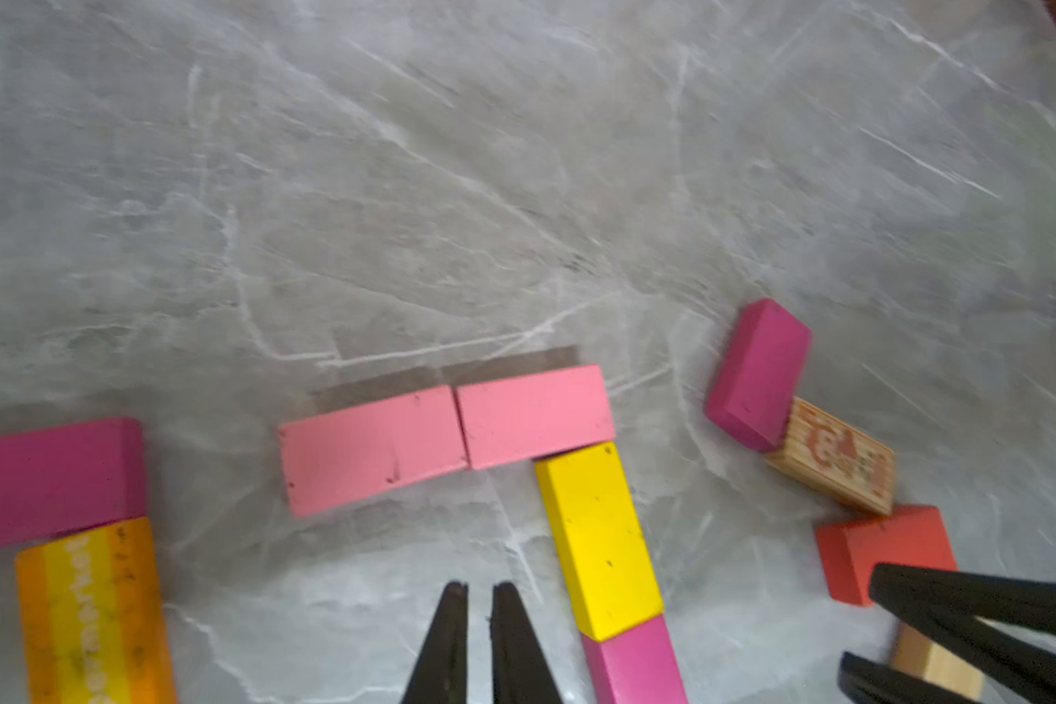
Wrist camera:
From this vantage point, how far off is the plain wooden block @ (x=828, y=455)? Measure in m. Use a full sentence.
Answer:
The camera is separated from the plain wooden block @ (x=828, y=455) by 0.205 meters.
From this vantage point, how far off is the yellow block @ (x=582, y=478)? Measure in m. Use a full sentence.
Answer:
The camera is separated from the yellow block @ (x=582, y=478) by 0.173 meters.
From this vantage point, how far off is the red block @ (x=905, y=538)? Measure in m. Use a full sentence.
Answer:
The camera is separated from the red block @ (x=905, y=538) by 0.205 meters.
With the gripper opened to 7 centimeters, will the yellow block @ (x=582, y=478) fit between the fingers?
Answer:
Yes
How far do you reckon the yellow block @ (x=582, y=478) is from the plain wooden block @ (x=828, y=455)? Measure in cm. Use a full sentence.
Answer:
The distance from the yellow block @ (x=582, y=478) to the plain wooden block @ (x=828, y=455) is 12.2 centimeters.
